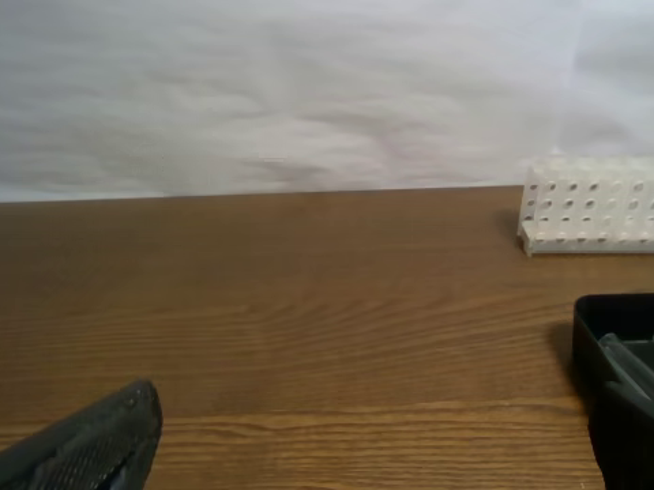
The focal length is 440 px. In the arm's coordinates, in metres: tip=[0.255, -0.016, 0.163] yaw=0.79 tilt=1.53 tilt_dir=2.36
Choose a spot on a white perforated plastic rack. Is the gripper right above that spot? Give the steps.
White perforated plastic rack: pixel (604, 204)
Spot straight below the gripper: below the image
Error right in the image ≈ 0.216 m
Error up in the image ≈ 0.367 m
Image right, in the arm's axes = (cos(yaw), sin(yaw)) = (cos(0.79), sin(0.79)) = (0.704, 0.710)
Image up, in the arm's axes = (-sin(yaw), cos(yaw)) = (-0.710, 0.704)
Move = error right × image right + error up × image up = 0.216 × (0.704, 0.710) + 0.367 × (-0.710, 0.704) = (-0.109, 0.412) m
Target = tip + move = (0.255, -0.016) + (-0.109, 0.412) = (0.146, 0.396) m
Length of the move = √((-0.109)² + 0.412²) = 0.426 m
Lined up (within 0.02 m)? 0.426 ≥ 0.02, so no
